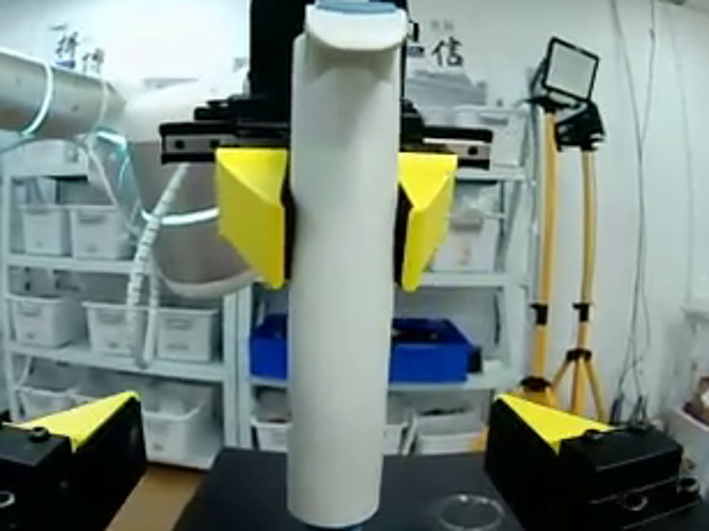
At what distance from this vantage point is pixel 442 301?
2420mm

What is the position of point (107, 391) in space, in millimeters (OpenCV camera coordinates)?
(-1142, 609, 2024)

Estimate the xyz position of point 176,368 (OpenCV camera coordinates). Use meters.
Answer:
(-0.736, 0.439, 1.916)

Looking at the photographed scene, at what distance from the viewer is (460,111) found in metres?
1.825

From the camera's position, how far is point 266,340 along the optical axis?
184.6 centimetres

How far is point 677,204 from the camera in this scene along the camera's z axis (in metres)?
2.382

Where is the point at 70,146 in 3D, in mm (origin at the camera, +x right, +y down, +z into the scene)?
(-1269, -520, 1873)

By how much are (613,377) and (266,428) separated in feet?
6.143

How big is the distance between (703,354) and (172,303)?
3.053 metres

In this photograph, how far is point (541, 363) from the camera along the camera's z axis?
177.0 centimetres

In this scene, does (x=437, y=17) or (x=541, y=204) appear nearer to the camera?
(x=541, y=204)

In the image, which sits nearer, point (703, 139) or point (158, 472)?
point (158, 472)

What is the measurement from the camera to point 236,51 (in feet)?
7.654

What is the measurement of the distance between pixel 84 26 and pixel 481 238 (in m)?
2.507

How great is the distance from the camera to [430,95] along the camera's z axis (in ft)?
7.682

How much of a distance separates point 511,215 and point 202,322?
1.452 metres

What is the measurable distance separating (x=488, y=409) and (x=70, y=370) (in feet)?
7.033

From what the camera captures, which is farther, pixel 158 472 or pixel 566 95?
pixel 158 472

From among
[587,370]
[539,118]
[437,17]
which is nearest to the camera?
[539,118]

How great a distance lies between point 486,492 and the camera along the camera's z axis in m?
0.585

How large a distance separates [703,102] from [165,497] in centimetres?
358.3

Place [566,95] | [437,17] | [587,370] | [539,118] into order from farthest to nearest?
[437,17] → [587,370] → [539,118] → [566,95]

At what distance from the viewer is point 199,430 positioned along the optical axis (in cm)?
197.5
